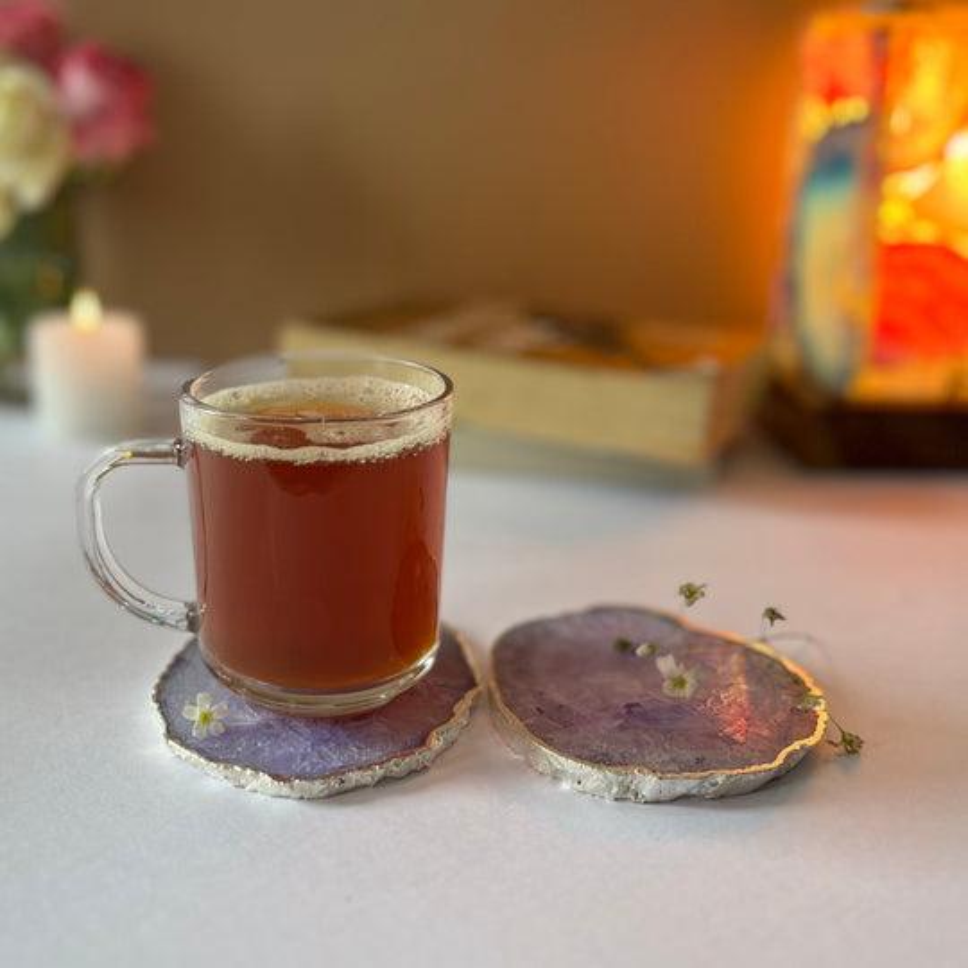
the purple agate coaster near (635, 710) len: 100 millimeters
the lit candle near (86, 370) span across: 50 millimeters
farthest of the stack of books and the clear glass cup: The stack of books
